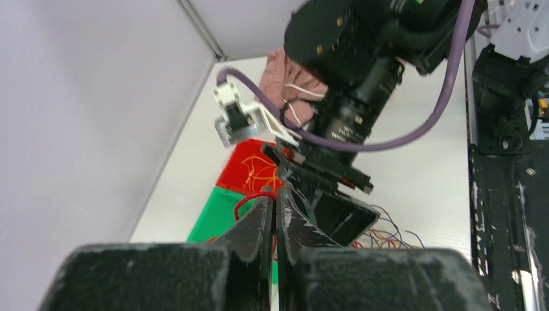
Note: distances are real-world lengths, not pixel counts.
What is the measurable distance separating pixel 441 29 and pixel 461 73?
0.442 metres

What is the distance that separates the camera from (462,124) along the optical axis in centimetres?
52.2

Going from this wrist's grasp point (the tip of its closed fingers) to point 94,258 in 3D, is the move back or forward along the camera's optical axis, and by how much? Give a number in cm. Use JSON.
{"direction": "back", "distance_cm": 11.7}

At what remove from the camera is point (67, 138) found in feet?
1.882

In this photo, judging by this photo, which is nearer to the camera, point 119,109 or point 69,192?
point 69,192

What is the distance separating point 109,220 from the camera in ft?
2.154

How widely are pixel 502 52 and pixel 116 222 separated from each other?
0.826 meters

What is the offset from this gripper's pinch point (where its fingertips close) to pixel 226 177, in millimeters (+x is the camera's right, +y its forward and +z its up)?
(-106, 426, -25)

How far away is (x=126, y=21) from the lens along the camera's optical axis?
2.229 feet

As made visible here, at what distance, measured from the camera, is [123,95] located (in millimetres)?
681

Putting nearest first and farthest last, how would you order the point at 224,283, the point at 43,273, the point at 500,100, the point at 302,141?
the point at 224,283, the point at 302,141, the point at 500,100, the point at 43,273

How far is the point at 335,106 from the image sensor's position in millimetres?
253

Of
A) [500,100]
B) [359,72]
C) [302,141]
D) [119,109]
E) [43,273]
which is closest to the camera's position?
[359,72]

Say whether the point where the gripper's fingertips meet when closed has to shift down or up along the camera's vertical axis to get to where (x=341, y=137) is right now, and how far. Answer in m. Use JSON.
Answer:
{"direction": "up", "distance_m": 0.036}

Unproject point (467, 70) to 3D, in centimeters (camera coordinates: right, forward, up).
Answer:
(39.0, 57.2, 17.7)

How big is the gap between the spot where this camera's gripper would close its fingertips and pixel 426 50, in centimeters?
18.0

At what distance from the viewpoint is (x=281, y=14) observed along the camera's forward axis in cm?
79.6

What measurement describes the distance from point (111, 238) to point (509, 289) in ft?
2.525

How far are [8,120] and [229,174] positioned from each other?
0.399 m

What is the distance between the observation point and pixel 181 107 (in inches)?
33.32

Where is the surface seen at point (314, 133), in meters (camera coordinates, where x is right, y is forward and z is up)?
(0.033, 0.264, 0.021)

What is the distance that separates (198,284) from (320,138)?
0.221 m

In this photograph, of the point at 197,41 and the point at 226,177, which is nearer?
the point at 226,177

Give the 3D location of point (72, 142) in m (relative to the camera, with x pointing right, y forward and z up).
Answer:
(-0.433, 0.580, 0.028)

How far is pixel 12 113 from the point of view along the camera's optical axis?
19.51 inches

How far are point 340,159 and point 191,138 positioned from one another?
0.618 meters
